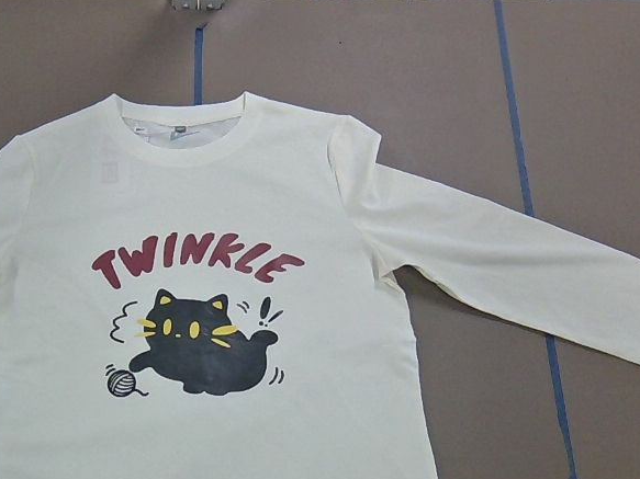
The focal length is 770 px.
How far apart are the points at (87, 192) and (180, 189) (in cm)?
11.3
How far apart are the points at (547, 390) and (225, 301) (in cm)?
37.1
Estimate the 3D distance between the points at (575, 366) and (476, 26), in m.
0.487
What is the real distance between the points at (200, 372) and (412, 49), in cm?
53.7
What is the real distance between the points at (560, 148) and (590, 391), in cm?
32.4
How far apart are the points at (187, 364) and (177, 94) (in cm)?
36.8
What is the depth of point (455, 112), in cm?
98.1
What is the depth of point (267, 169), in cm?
94.2
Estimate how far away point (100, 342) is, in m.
0.861
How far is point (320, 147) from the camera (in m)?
0.957
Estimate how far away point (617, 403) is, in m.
0.848
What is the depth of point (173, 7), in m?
1.016
